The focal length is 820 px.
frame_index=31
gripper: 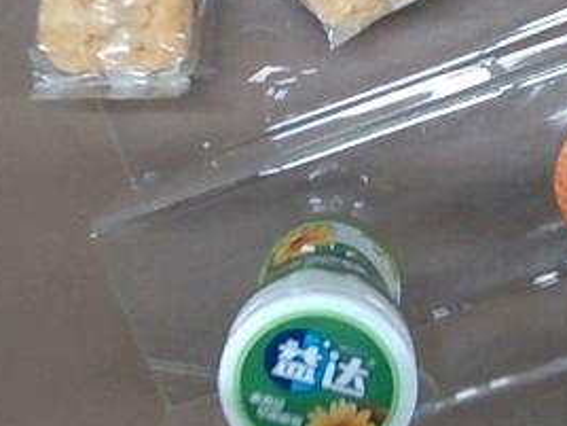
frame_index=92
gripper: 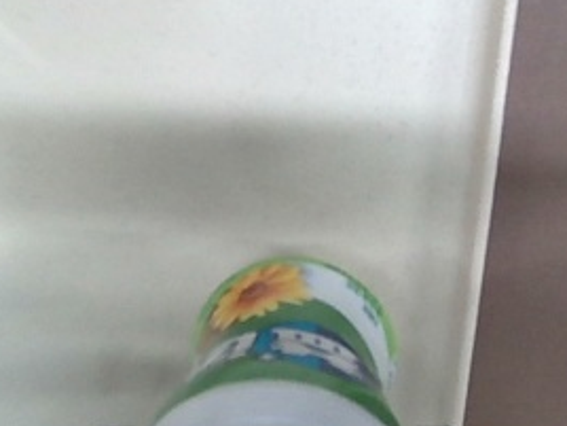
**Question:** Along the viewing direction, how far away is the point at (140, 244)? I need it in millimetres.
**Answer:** Around 246mm.

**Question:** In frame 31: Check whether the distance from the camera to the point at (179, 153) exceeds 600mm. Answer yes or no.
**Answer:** no

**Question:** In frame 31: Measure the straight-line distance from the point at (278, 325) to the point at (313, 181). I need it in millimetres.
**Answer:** Around 170mm, point to point.

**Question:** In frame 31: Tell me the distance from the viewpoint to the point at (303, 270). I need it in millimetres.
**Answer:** Somewhere near 240mm.

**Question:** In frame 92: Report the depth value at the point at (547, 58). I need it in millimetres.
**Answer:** About 226mm from the camera.

